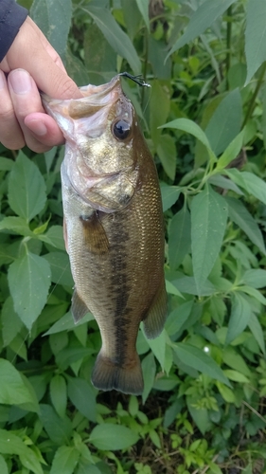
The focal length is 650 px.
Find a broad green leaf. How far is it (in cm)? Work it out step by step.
Position in the image: (206, 232)
Opposite edges: (199, 294), (210, 187)
Span in pixels = √((210 - 199)² + (294 - 187)²) = 108 px
Actual span ≈ 10.0 cm
Distance = focal length · actual span / span in pixels = 650 · 10.0 / 108 = 60.2 cm
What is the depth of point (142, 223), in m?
0.55
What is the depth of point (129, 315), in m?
0.58
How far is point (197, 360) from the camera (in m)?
0.74
